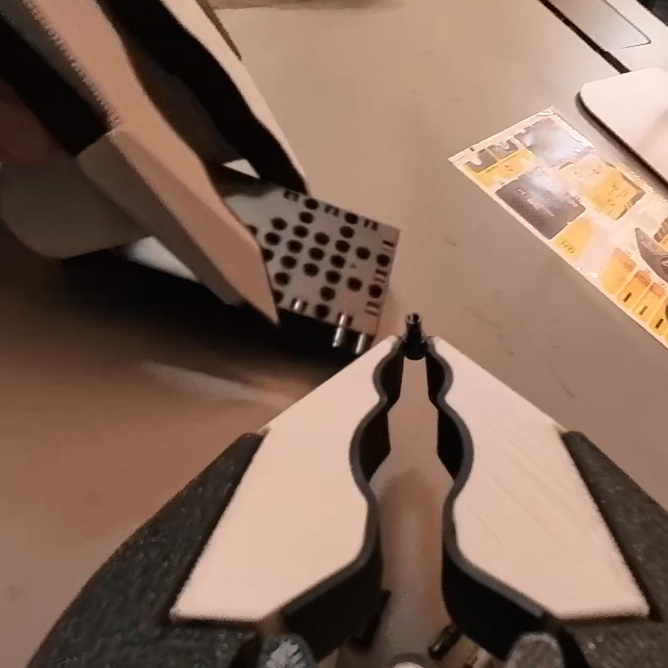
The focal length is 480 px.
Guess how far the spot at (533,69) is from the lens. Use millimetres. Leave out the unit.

370

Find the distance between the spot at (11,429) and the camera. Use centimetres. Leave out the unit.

15.9

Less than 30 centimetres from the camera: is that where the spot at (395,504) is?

Yes.

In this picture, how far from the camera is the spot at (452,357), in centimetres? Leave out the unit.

11.8

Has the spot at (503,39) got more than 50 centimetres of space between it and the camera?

No.

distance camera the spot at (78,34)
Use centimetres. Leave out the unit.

13.2

